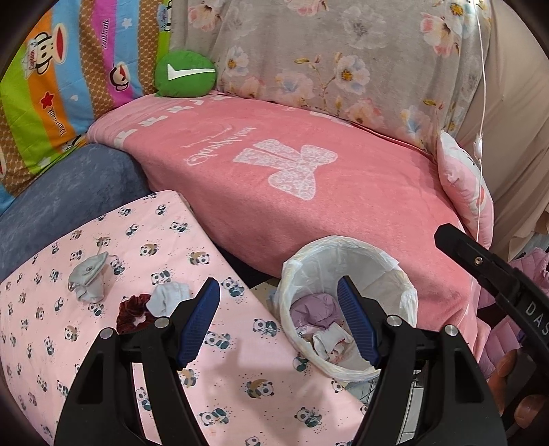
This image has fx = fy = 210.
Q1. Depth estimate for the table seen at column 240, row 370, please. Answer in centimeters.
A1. 22.5 centimetres

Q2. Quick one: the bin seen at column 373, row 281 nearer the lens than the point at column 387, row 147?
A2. yep

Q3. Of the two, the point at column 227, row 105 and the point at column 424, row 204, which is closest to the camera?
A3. the point at column 424, row 204

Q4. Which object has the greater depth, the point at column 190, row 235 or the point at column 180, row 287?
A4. the point at column 190, row 235

